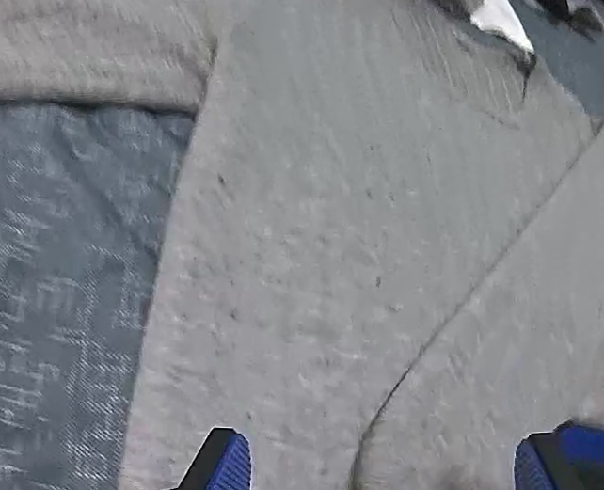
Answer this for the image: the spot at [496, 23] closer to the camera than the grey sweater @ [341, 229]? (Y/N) N.
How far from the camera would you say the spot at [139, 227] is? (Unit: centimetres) ~23.8 centimetres.
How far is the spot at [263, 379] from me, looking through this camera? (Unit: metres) ~0.225 metres.
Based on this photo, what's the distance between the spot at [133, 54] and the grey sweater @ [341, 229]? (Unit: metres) ~0.139 metres.
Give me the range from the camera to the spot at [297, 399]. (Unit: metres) ~0.228 metres.
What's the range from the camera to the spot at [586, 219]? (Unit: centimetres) ~40.2 centimetres.
